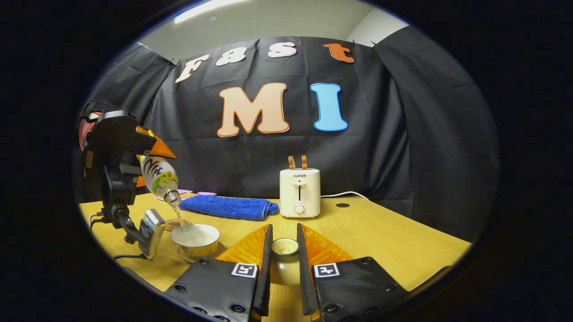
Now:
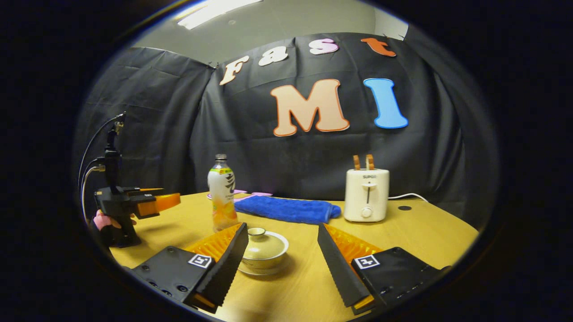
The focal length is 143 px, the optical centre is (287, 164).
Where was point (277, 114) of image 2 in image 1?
[222, 115]
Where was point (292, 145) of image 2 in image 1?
[234, 145]
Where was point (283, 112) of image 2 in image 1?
[228, 113]
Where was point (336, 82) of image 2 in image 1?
[283, 86]
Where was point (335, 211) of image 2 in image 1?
[273, 208]
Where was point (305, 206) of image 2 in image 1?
[244, 203]
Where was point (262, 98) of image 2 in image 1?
[211, 98]
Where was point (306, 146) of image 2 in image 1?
[248, 147]
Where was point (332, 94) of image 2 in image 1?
[277, 97]
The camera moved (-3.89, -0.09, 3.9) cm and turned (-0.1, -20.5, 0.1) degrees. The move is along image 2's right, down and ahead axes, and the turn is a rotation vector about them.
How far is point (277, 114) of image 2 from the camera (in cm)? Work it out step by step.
Match in image 1: (222, 115)
Lens distortion: too large to triangulate
Depth: about 76.0 cm
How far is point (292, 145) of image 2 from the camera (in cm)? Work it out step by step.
Match in image 1: (234, 145)
Lens distortion: small
Corrected for the turn = (234, 145) rotated by (0.1, 20.5, -0.1) degrees = (287, 146)
Shift in x = 287 - 292 = -5 px, too small to triangulate
Depth: about 74.1 cm
